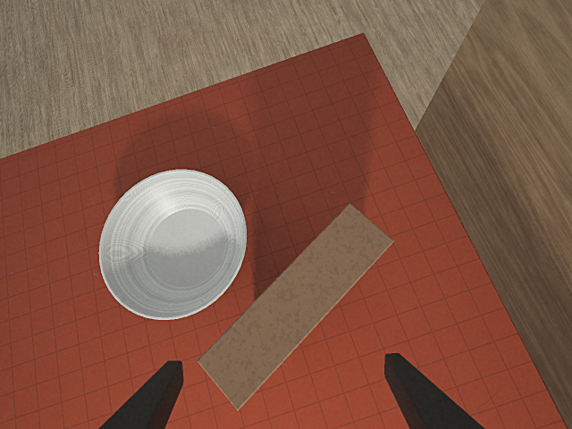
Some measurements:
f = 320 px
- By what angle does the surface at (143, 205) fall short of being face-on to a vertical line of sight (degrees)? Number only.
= 50
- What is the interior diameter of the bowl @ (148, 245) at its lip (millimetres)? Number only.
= 158
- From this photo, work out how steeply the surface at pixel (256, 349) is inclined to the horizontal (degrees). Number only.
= 0
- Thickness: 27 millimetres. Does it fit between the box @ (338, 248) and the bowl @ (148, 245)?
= Yes.
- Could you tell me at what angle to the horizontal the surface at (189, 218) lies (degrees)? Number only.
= 0
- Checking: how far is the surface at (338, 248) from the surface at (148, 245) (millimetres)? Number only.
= 274
